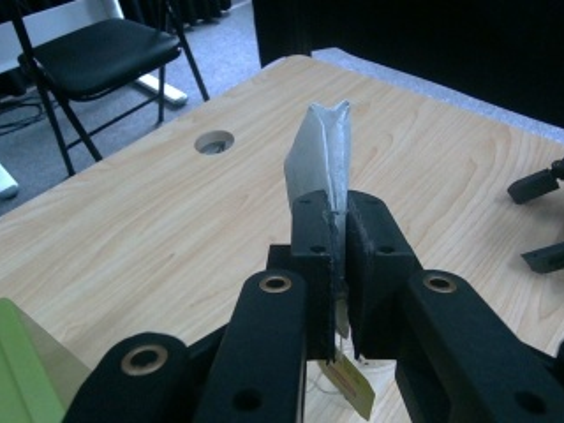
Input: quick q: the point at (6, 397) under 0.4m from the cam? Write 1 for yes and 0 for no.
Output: 1
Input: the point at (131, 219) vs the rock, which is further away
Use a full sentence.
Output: I don't see any rock in this image.
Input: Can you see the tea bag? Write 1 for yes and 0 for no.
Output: 1
